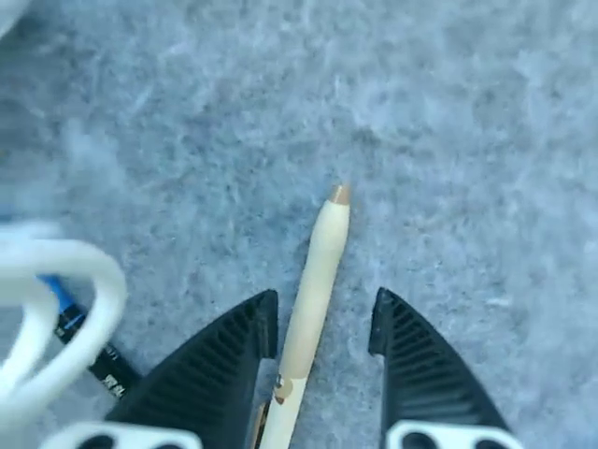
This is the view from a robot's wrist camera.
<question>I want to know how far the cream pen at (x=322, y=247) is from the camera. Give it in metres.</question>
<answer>roughly 0.132 metres</answer>
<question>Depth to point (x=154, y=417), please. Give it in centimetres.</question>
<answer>roughly 8.0 centimetres</answer>
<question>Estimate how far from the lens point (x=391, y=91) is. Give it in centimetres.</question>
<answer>roughly 12.3 centimetres</answer>
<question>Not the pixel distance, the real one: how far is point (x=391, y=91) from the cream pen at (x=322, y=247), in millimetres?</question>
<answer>roughly 51 millimetres</answer>
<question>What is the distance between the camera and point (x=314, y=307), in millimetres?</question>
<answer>roughly 137 millimetres</answer>
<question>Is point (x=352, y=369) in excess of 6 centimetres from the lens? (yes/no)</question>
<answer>yes</answer>
